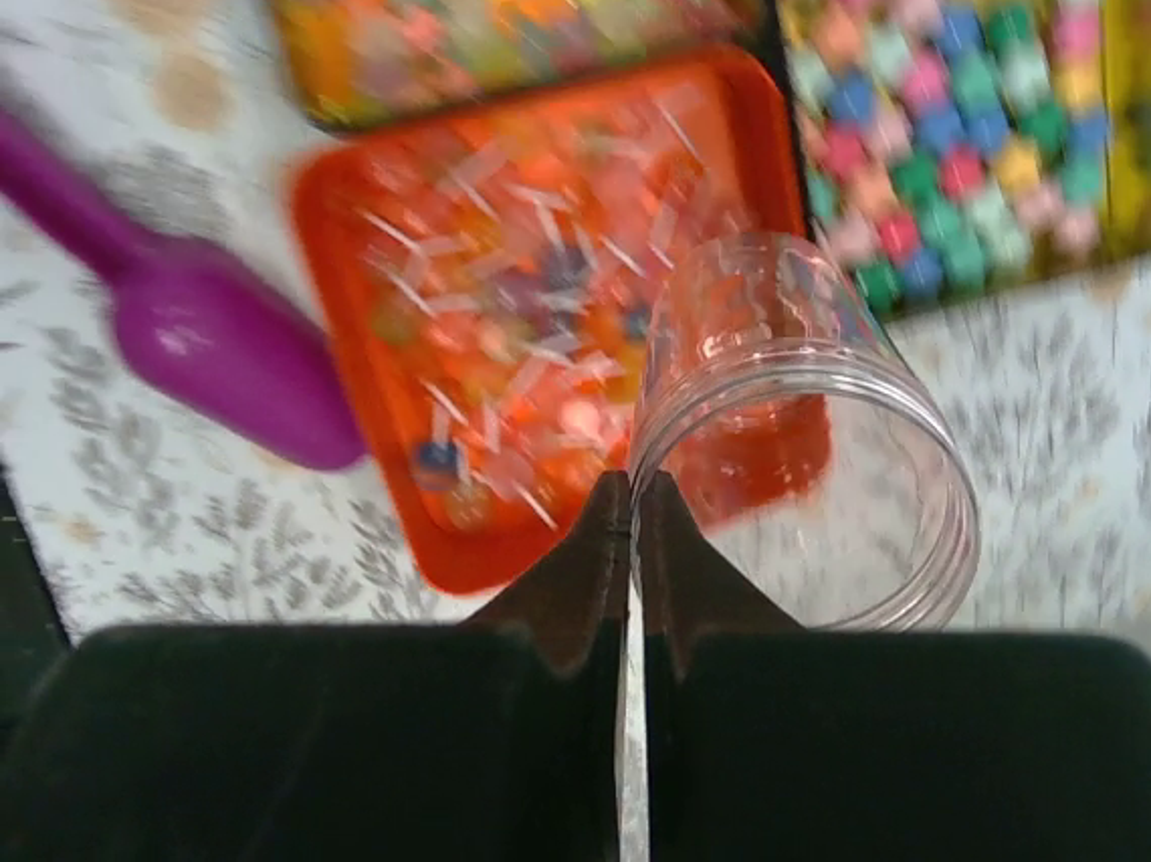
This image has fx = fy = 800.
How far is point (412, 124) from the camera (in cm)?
30.8
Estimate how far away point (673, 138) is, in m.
0.34
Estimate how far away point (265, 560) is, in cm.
36.7
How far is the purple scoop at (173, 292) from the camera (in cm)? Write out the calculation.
Physical span: about 5.7 cm
Edge pixels: (127, 365), (207, 241)
Apparent span = sqrt((207 - 127)^2 + (365 - 241)^2) = 148 px
Depth = focal length * physical span / apparent span = 800 * 5.7 / 148 = 30.8 cm
